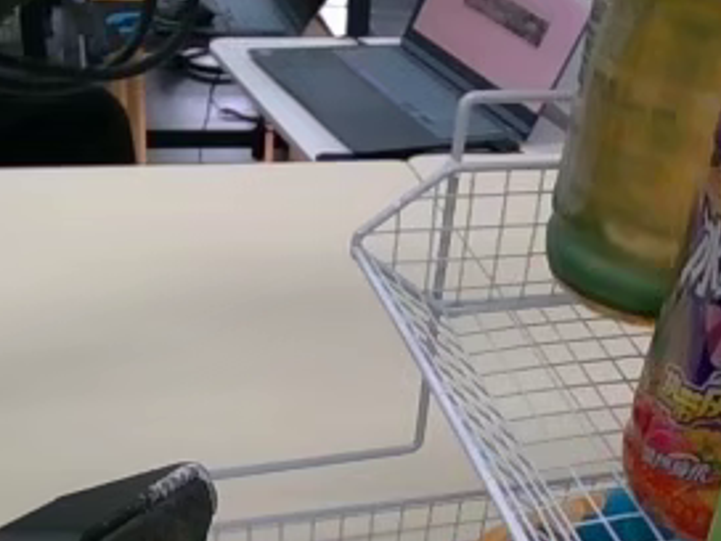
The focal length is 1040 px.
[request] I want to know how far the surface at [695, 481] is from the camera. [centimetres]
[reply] Maybe 28.4 centimetres.
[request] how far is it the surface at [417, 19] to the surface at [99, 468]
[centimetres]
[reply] My estimate is 113.9 centimetres.
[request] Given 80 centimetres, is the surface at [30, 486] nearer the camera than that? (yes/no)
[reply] Yes.
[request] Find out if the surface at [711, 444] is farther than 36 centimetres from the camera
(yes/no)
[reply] No.
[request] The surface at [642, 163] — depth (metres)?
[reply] Maybe 0.312 metres.
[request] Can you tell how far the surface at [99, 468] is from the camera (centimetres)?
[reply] Roughly 52.4 centimetres.
